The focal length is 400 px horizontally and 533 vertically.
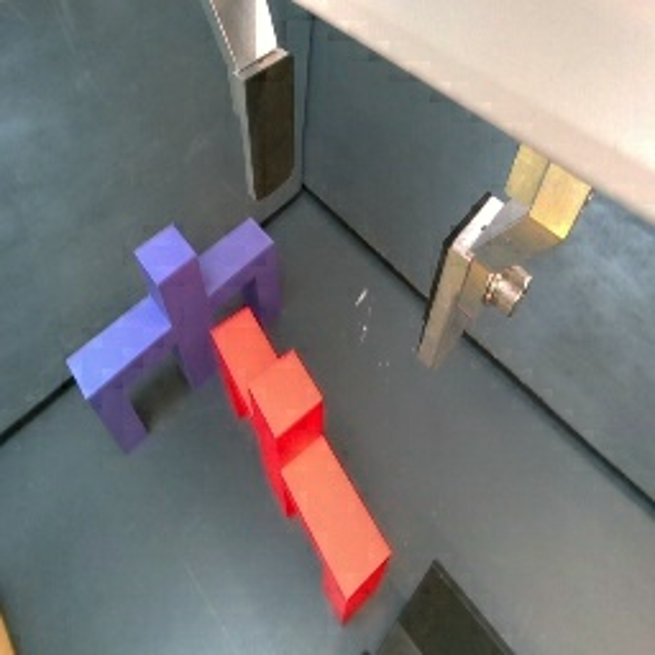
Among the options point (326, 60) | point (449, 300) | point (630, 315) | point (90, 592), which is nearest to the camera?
point (449, 300)

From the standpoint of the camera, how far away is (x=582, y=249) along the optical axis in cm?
30.7

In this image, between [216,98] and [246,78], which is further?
[216,98]

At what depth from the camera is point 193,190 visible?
1.237 feet

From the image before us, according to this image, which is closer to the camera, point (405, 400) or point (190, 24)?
point (405, 400)

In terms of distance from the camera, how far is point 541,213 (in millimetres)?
95

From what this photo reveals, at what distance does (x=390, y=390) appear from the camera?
334 millimetres

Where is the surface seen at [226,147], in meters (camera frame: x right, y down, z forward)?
(-0.092, -0.135, 0.393)

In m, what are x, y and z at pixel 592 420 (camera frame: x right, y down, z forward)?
(0.208, 0.052, 0.303)

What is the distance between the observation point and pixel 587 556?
27.4 cm

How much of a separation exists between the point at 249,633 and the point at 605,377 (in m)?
0.288

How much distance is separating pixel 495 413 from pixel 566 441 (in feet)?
0.182

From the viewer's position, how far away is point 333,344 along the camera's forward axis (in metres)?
0.356

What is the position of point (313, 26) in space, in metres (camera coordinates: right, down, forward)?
(-0.007, -0.254, 0.443)

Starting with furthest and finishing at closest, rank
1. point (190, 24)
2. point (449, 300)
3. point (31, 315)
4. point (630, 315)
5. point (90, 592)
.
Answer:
1. point (190, 24)
2. point (31, 315)
3. point (630, 315)
4. point (90, 592)
5. point (449, 300)

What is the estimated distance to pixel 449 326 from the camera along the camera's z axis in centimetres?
13.5

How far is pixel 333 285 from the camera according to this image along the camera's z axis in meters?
0.388

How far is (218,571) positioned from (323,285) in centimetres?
20.8

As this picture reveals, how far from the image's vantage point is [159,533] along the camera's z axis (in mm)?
280

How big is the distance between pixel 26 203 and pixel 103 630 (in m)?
0.242

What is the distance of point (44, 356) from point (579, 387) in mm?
422

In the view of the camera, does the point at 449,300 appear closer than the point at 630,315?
Yes

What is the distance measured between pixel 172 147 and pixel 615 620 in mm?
435
